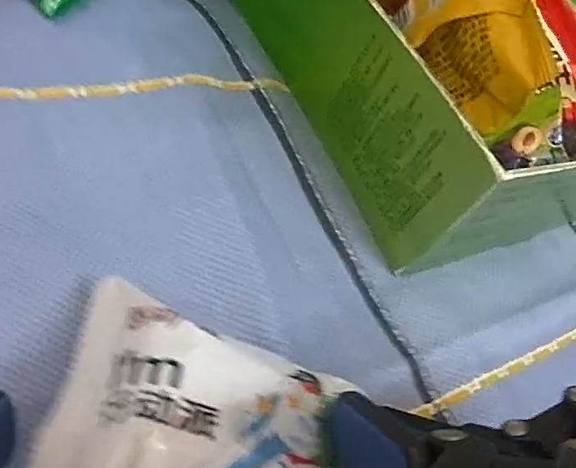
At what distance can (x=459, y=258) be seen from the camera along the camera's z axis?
0.264 m

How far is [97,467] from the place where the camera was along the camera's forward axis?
130 millimetres

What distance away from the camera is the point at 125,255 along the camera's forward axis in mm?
196

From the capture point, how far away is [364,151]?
25.1 cm

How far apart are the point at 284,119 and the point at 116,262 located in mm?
112

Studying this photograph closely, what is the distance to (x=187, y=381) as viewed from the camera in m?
0.137

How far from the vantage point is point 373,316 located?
8.96 inches

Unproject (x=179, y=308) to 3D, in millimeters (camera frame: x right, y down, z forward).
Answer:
(-34, 24, 193)

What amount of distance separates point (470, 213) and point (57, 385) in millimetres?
148

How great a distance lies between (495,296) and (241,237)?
120mm

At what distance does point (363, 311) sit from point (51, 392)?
0.116 metres

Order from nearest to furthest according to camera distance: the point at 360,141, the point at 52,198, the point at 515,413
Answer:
the point at 52,198 < the point at 515,413 < the point at 360,141

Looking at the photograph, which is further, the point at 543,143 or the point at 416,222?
the point at 543,143

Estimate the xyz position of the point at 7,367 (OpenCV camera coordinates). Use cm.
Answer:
(-7.7, 3.7, 15.6)

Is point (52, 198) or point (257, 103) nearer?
point (52, 198)

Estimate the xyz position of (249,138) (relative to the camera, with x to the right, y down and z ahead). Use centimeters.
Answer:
(-1.5, -3.9, 25.3)

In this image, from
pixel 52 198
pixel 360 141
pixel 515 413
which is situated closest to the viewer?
pixel 52 198

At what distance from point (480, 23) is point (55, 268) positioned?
0.163 m

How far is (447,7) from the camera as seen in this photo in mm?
210

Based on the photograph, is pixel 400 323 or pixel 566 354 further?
pixel 566 354

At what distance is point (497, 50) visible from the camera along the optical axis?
0.640 ft

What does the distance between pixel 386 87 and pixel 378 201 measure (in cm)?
4.6

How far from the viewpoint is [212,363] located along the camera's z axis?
5.59 inches
